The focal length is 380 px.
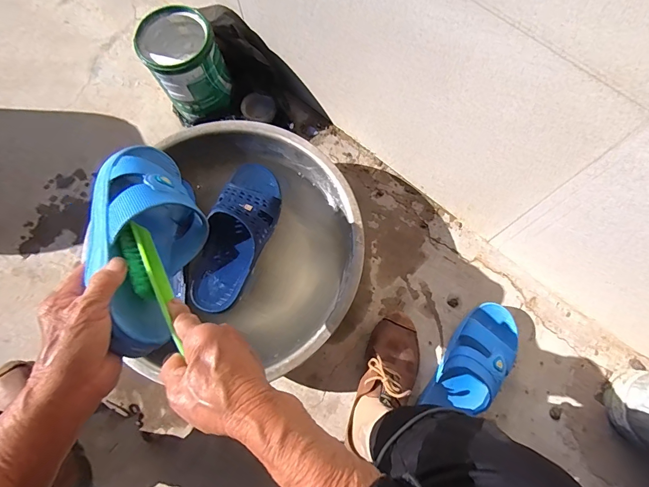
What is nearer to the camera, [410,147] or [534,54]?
[534,54]

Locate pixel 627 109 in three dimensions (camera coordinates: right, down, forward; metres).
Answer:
(0.278, -0.122, 0.336)

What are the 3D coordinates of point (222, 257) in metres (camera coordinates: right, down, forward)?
(-0.164, 0.023, 0.625)

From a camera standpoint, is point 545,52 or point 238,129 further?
point 238,129

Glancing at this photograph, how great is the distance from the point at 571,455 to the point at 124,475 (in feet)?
2.332

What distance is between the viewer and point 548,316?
2.146 ft

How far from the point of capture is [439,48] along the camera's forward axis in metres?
0.441

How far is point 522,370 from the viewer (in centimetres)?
63.4

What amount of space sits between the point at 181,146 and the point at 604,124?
1.910 ft

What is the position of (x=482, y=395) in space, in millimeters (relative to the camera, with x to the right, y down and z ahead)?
(257, 245, 607)

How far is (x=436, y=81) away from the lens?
1.591 feet

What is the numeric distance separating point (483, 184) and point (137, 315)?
1.615ft

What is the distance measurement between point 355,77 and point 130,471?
72.1 centimetres

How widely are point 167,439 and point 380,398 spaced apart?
1.184ft

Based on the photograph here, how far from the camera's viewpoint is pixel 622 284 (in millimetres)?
524

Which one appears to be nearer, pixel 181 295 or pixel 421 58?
pixel 421 58

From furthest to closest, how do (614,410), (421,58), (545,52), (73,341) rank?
1. (614,410)
2. (421,58)
3. (545,52)
4. (73,341)

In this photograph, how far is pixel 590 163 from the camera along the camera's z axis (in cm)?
40.6

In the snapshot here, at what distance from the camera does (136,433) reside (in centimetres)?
63.5

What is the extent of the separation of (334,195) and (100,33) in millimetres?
701

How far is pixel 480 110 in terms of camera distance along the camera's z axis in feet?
1.518

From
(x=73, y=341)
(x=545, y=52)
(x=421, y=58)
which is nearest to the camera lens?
(x=73, y=341)

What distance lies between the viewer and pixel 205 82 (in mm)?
681
